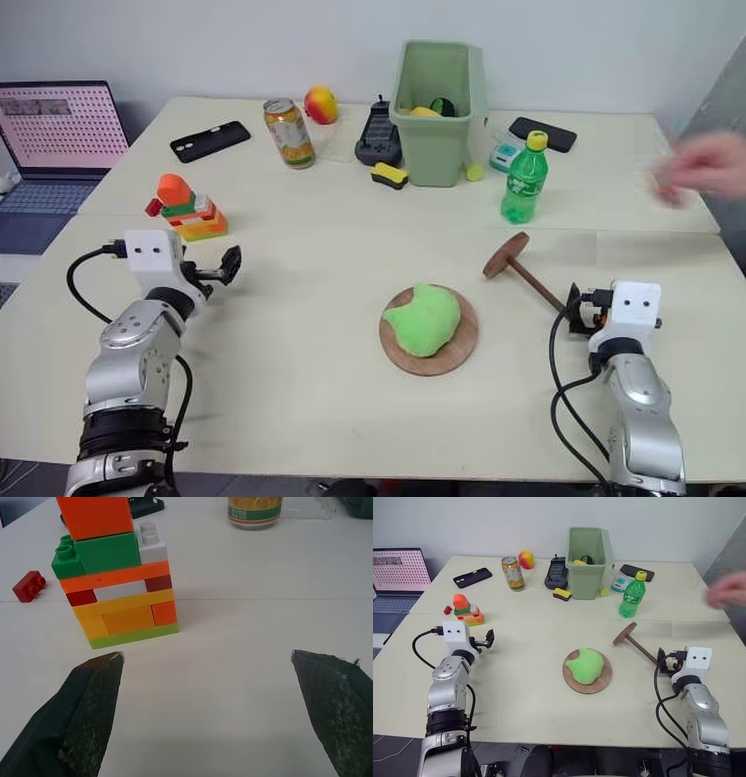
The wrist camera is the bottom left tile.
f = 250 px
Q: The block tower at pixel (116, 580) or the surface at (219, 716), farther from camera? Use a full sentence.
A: Between the block tower at pixel (116, 580) and the surface at (219, 716), the more distant from the lens is the block tower at pixel (116, 580).
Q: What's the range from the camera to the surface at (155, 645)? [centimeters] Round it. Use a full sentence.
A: The depth of the surface at (155, 645) is 19cm.
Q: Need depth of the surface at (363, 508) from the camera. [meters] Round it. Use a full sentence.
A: Seen from the camera, the surface at (363, 508) lies at a depth of 0.30m.
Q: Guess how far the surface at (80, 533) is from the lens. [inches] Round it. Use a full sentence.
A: From the lens, the surface at (80, 533) is about 6in away.
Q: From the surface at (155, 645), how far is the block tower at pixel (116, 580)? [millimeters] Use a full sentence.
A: distance from the surface at (155, 645) to the block tower at pixel (116, 580) is roughly 57mm
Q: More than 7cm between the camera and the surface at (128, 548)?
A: yes
